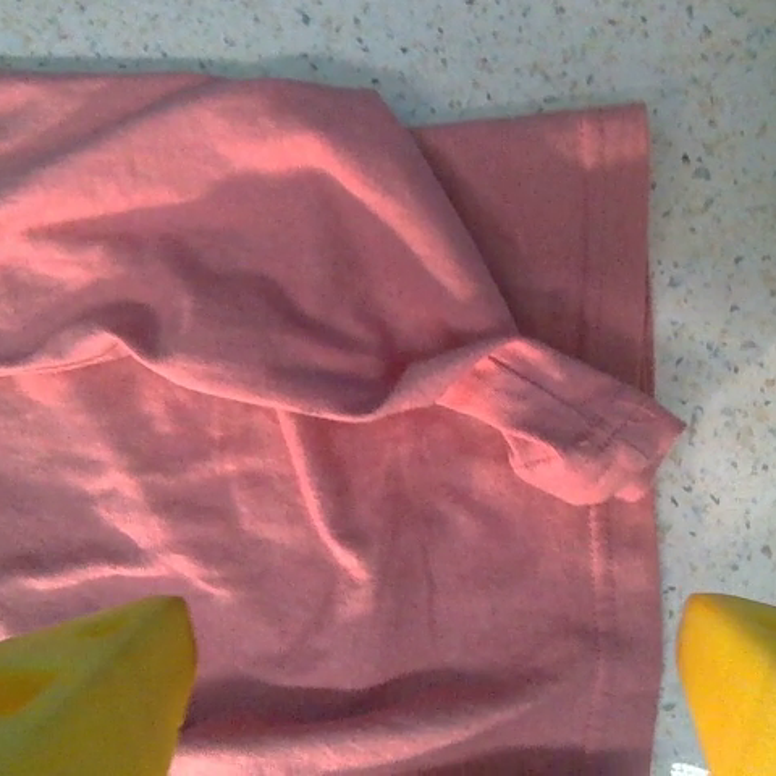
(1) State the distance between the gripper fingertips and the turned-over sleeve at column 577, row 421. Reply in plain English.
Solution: The gap between the jaw tips and the turned-over sleeve is about 101 millimeters.
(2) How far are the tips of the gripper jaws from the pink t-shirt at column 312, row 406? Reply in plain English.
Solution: Measured at the fingertips, my distance to the pink t-shirt is 113 millimeters.
